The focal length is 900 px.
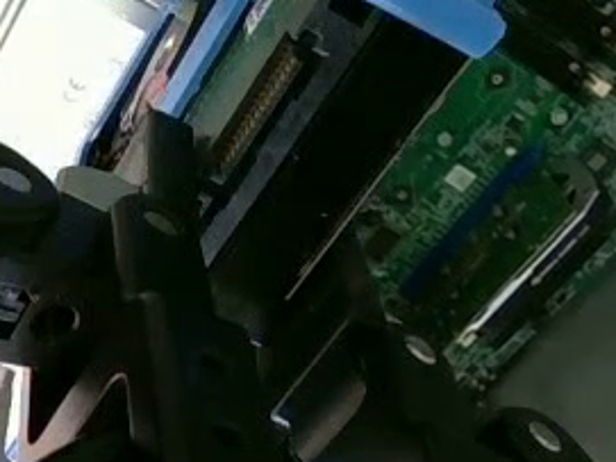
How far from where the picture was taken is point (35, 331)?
10.8 cm

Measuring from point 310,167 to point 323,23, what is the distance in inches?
0.81

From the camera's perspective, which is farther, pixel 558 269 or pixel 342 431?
pixel 558 269

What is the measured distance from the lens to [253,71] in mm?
142

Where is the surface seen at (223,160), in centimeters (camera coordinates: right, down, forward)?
(-1.3, -1.1, 14.0)

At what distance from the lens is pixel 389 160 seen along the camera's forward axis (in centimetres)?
13.9

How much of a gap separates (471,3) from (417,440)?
59 millimetres

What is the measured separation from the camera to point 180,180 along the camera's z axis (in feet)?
0.42

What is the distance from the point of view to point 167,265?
0.10m

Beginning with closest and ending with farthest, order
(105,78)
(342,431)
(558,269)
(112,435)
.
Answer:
(112,435) → (342,431) → (105,78) → (558,269)

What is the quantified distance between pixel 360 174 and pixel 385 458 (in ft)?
0.15

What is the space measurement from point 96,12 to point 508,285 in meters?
0.24

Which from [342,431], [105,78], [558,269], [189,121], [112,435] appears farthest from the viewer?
[558,269]

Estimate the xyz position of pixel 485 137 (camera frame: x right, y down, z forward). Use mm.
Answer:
(87, -47, 476)

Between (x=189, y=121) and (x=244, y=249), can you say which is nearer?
(x=244, y=249)

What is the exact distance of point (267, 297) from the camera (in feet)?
0.47

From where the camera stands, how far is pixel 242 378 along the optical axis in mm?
91

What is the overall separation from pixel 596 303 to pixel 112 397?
454mm

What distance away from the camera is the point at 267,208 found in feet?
0.45

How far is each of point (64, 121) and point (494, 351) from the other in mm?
320

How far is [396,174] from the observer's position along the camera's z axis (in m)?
0.48

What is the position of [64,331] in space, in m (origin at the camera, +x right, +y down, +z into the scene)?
(-0.030, 0.013, 0.110)

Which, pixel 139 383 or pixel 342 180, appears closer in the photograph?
pixel 139 383
